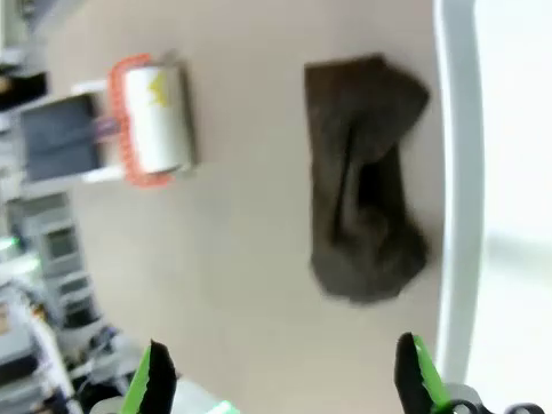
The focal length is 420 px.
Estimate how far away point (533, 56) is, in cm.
18.2
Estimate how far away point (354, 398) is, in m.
0.354
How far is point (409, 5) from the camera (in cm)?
22.8
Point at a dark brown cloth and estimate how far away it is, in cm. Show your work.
Pixel: (365, 219)
Opposite edges: (364, 56), (374, 302)
Apparent span = √((374 - 364)² + (302 - 56)²) = 246 px
Physical span ≈ 16.6 cm
Depth = focal length · physical span / apparent span = 420 · 16.6 / 246 = 28.3 cm
